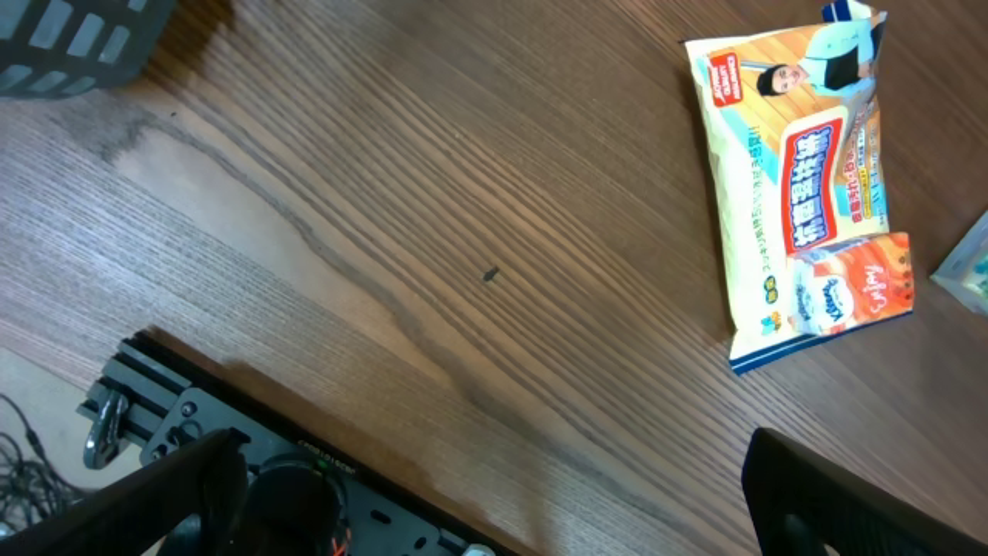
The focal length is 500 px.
Q1. left or right of the jaws: the packet at (x=803, y=184)
A1. Should be right.

Q2. gripper pushed 0.1 metres where it points... still short of the packet at (x=803, y=184)? Answer yes or no.
A2. yes

